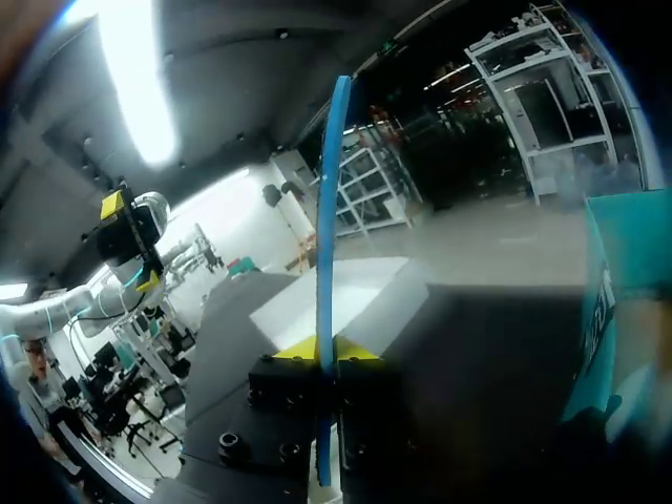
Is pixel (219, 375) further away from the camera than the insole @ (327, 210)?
yes
